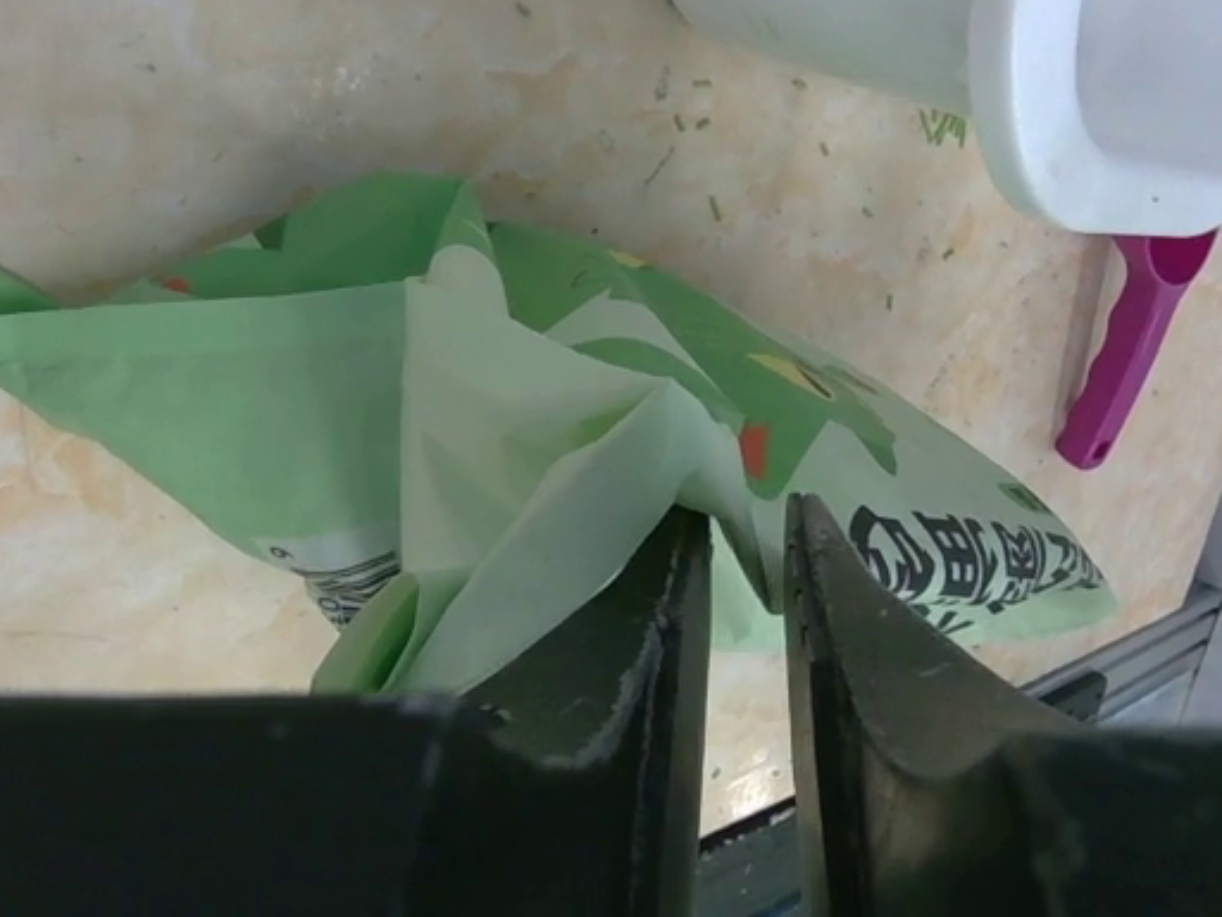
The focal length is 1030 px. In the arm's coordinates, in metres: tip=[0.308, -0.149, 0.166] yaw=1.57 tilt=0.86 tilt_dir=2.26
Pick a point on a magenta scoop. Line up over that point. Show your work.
Magenta scoop: at (1127, 363)
Spot straight below the gripper: (333, 298)
Error right in the picture ≈ 0.377 m
Error up in the picture ≈ -0.101 m
Picture right, in the arm's axes = (cos(yaw), sin(yaw)) = (cos(1.57), sin(1.57)) = (0.001, 1.000)
Picture up, in the arm's axes = (-sin(yaw), cos(yaw)) = (-1.000, 0.001)
Move = error right * picture right + error up * picture up = 0.377 * (0.001, 1.000) + (-0.101) * (-1.000, 0.001) = (0.101, 0.377) m
Goal = tip + move = (0.308, -0.149) + (0.101, 0.377) = (0.409, 0.228) m
Length of the move = sqrt(0.101^2 + 0.377^2) = 0.390 m
Lined up before the move (within 0.02 m)? 0.390 >= 0.02, so no
